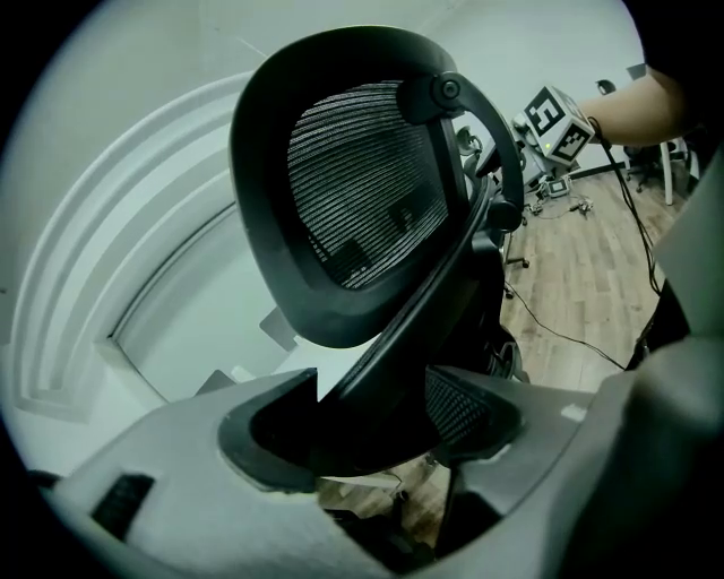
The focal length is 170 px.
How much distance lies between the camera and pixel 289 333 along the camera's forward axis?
2.954ft

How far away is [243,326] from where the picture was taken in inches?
38.85

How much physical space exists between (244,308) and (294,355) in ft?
1.646

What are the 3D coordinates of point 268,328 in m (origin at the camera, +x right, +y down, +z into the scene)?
(-0.525, 0.221, 0.848)

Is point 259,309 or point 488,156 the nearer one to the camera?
point 488,156

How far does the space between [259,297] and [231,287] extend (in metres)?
0.205

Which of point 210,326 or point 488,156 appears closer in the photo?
point 488,156

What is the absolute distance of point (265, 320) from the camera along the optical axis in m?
0.843

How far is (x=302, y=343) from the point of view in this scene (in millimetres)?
925

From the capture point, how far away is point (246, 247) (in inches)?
40.51

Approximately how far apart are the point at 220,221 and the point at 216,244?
17.5 centimetres

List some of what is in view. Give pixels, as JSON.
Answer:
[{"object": "mesh backrest", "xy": [356, 181]}, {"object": "dark frame bar", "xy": [417, 305]}]

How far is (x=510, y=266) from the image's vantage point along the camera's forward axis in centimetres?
125.4

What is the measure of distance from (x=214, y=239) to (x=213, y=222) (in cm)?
12.3

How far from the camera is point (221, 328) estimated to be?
35.91 inches

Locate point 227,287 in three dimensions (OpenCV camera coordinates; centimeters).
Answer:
(-90.8, -0.2, 95.6)

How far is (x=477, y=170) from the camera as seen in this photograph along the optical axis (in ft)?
0.813
